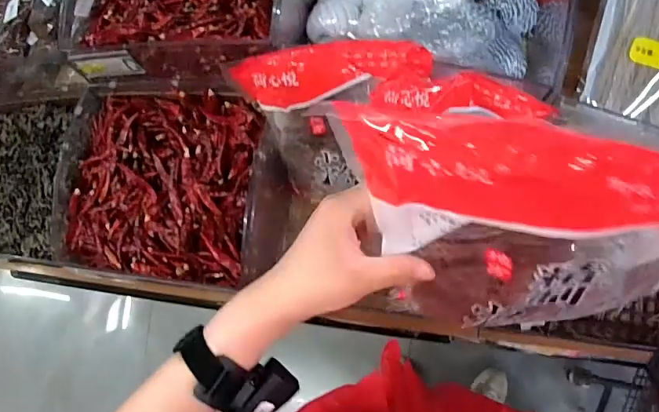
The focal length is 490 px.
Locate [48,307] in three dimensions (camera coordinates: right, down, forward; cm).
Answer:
(-102.5, 28.8, 150.5)

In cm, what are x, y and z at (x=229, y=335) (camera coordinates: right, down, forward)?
(-6.9, 8.4, 31.3)

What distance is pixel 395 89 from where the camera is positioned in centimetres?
48.4

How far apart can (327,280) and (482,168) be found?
5.75 inches

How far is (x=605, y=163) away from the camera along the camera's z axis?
0.16m

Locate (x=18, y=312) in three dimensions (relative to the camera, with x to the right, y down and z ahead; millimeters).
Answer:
(-1225, 313, 1561)

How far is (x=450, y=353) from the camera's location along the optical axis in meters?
1.32

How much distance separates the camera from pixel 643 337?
0.62 m

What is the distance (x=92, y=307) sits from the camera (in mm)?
1462

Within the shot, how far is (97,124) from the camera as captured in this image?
673 mm

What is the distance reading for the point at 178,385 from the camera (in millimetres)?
297

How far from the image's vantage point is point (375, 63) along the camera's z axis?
48.0 cm

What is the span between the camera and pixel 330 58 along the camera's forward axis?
474 mm
